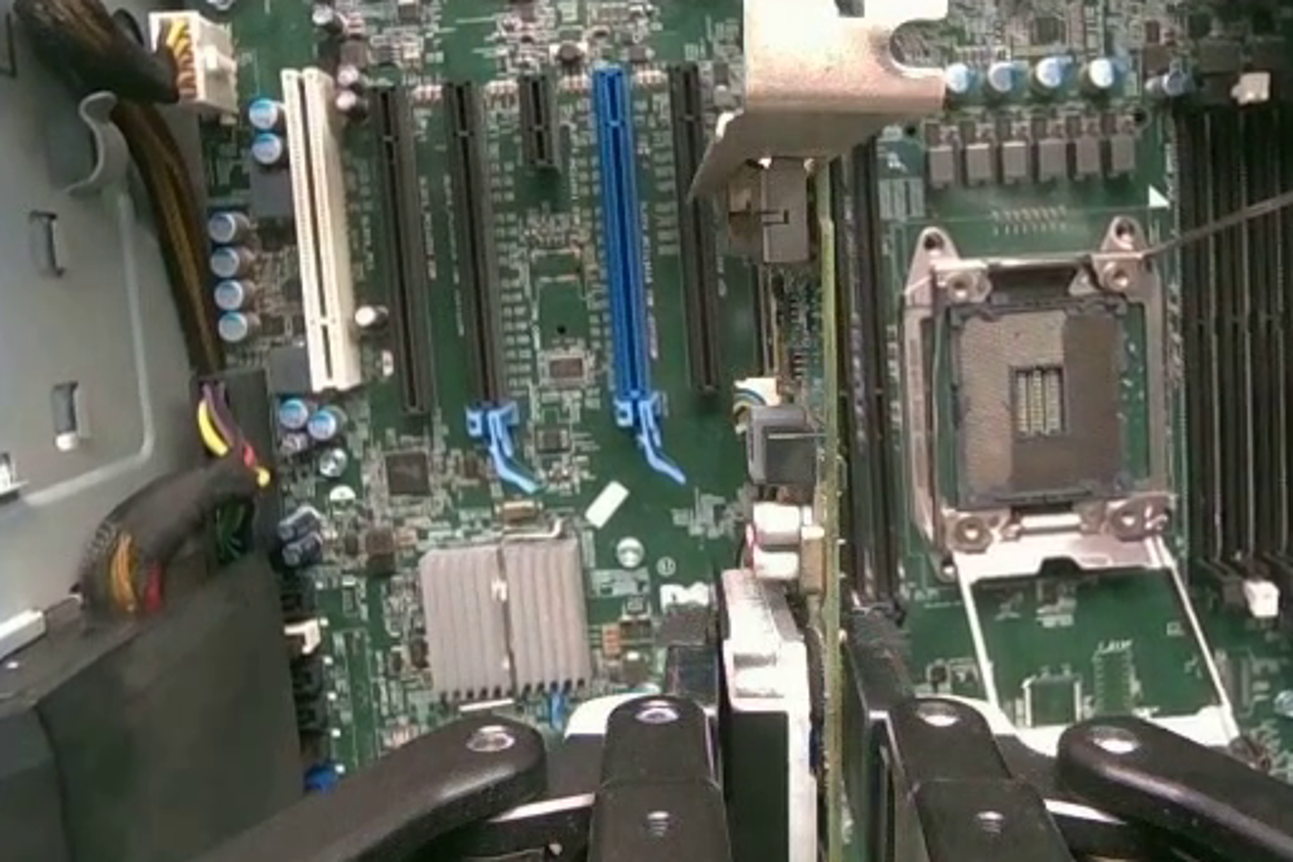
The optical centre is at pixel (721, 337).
[request] Where in 3D space is the CPU socket, relative to the camera? Use the camera axes x right, y up, z backward and give the answer in inches.
[reply] 3.4, -0.1, -11.2
